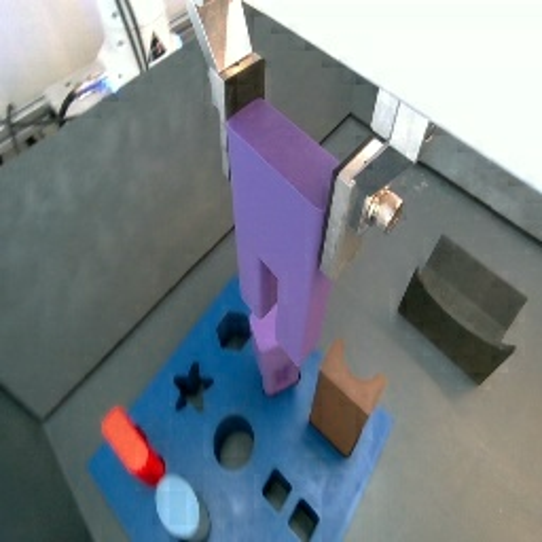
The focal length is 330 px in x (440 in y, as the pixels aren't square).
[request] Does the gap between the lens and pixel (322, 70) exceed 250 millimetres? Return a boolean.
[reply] true
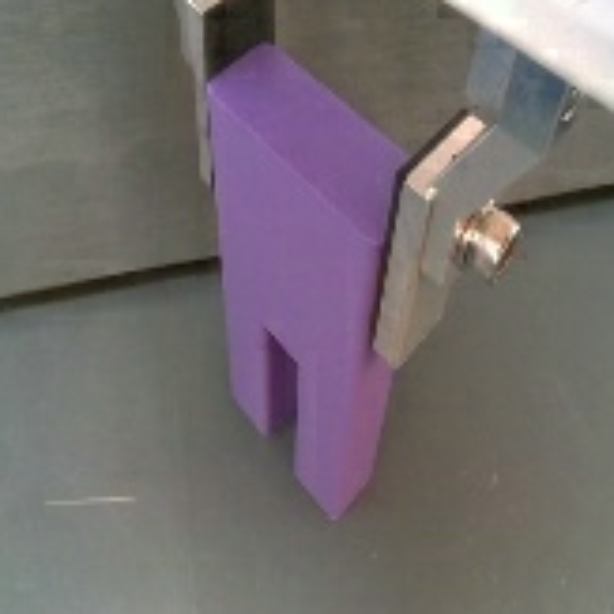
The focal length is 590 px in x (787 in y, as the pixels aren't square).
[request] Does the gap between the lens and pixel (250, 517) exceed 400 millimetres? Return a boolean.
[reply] false
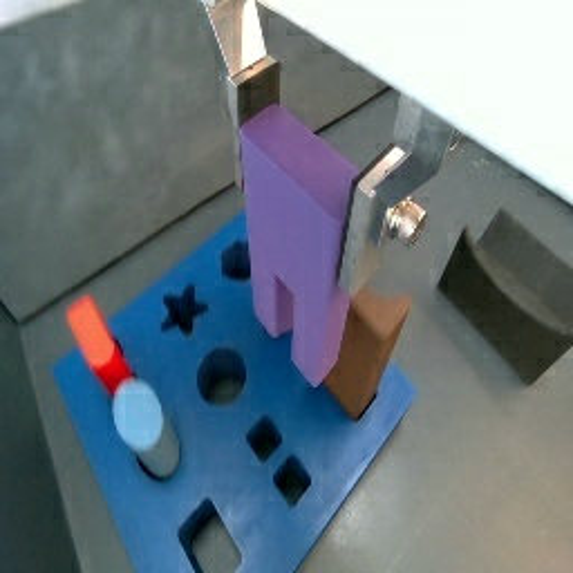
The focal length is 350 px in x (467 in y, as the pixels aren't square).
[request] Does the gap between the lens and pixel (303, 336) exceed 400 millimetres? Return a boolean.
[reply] false
